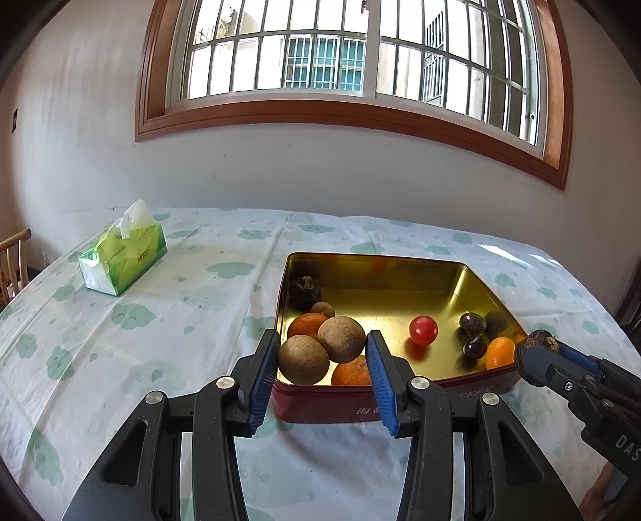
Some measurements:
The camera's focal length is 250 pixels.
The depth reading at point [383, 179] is 62.3 cm.
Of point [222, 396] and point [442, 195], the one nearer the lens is point [222, 396].
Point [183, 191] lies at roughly 66.6 cm from the camera.
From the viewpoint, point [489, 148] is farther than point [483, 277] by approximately 16.0 cm.
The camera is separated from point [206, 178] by 64.6 cm.
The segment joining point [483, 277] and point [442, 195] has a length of 35.2 cm.
